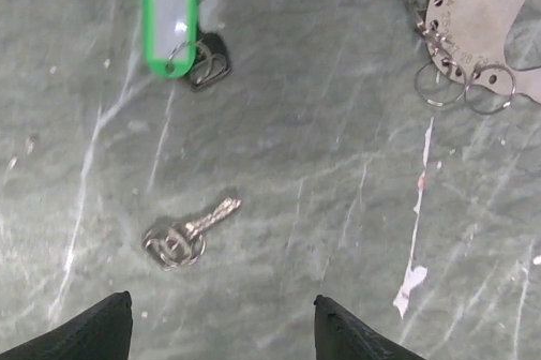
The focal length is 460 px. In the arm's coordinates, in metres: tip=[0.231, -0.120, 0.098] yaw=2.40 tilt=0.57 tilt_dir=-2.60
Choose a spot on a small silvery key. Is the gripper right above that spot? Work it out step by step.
Small silvery key: at (174, 243)
Where the gripper would land: (198, 223)
Error right in the image ≈ -0.013 m
Error up in the image ≈ -0.011 m
Image right, in the arm's axes = (cos(yaw), sin(yaw)) = (cos(2.40), sin(2.40)) = (-0.737, 0.675)
Image up, in the arm's axes = (-sin(yaw), cos(yaw)) = (-0.675, -0.737)
Move = error right · image right + error up · image up = -0.013 · (-0.737, 0.675) + (-0.011) · (-0.675, -0.737) = (0.017, -0.001) m
New position = tip + move = (0.231, -0.120) + (0.017, -0.001) = (0.248, -0.121) m
Distance to move = √(0.017² + (-0.001)²) = 0.017 m
Lined up (within 0.02 m)? 0.017 < 0.02, so yes
